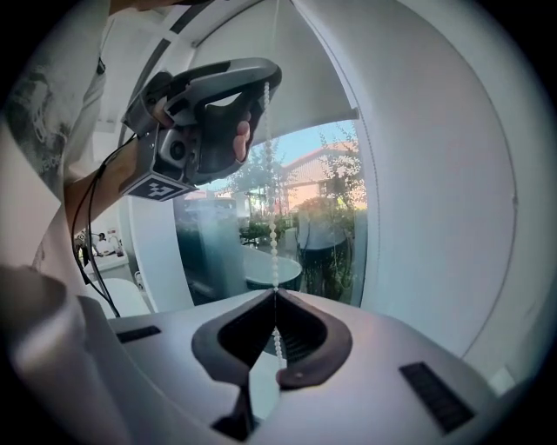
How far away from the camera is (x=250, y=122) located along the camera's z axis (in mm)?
105

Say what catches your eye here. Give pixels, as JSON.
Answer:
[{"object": "chain", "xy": [271, 217]}]

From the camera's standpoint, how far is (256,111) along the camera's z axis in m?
0.103

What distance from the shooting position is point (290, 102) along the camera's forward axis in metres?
0.222

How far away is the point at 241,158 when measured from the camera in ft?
0.385

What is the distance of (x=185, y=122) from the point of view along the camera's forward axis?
9.0 cm

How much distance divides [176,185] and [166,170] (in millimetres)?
17

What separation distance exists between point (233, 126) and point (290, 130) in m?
0.181

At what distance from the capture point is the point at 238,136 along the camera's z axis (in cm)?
10.2

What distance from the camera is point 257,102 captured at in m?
0.096

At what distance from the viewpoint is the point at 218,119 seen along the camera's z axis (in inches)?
3.81

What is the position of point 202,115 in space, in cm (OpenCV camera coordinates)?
(-7.2, -10.4, 9.3)

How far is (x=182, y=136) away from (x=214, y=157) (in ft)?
0.119

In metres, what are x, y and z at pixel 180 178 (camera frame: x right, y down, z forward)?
(-0.090, -0.042, 0.101)
